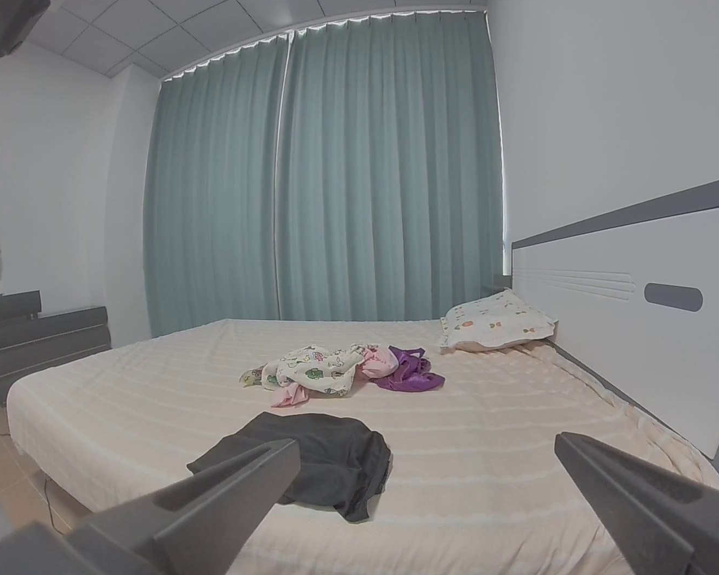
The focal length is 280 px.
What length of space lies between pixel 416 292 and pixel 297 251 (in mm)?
952

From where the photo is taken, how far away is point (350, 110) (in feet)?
6.527

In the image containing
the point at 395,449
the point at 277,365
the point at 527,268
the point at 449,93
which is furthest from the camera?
the point at 449,93

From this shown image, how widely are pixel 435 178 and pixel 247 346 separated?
1593 millimetres

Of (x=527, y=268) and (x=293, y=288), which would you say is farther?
(x=293, y=288)

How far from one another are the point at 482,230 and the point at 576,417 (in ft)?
5.311

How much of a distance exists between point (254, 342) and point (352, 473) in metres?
1.062

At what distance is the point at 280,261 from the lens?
2219 millimetres

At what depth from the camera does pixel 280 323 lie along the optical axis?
182.5 centimetres

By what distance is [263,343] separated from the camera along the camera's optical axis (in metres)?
1.308

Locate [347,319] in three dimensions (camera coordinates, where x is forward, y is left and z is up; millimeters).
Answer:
(2116, 92, -240)

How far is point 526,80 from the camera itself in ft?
3.466

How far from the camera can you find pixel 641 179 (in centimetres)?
38.6

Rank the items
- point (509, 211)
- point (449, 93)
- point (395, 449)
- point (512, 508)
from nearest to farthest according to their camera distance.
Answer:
point (512, 508), point (395, 449), point (509, 211), point (449, 93)

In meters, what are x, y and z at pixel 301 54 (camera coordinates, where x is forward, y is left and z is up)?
(2.047, 0.580, 1.975)

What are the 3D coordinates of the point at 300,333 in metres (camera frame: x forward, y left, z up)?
(1.495, 0.314, -0.242)

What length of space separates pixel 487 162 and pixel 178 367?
2.120 m

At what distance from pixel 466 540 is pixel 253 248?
91.65 inches

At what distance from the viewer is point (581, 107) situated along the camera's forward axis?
60.6 cm

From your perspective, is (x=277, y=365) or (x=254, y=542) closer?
(x=254, y=542)

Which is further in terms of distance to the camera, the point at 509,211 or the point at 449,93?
the point at 449,93

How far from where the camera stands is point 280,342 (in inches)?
51.51

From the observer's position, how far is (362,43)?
6.304ft
